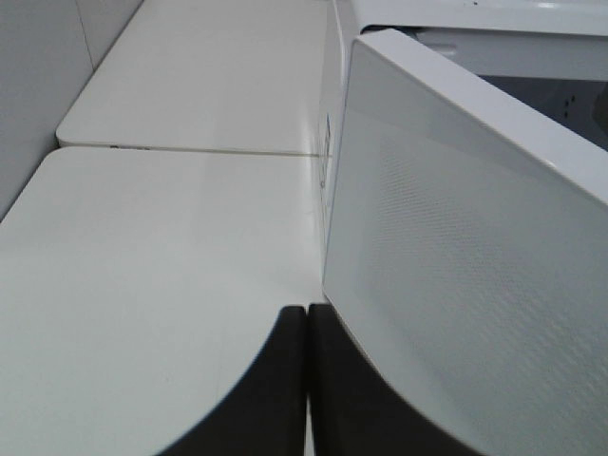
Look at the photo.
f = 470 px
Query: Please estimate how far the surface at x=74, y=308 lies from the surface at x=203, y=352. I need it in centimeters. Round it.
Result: ~14 centimeters
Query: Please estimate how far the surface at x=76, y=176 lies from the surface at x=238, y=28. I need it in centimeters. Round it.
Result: ~54 centimeters
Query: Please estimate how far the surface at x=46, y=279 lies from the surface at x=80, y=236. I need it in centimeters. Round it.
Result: ~7 centimeters
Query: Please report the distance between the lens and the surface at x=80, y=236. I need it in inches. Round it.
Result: Estimated at 21 inches.
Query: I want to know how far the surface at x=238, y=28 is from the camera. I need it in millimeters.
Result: Around 1006 millimeters.
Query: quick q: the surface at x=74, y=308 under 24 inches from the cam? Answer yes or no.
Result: yes
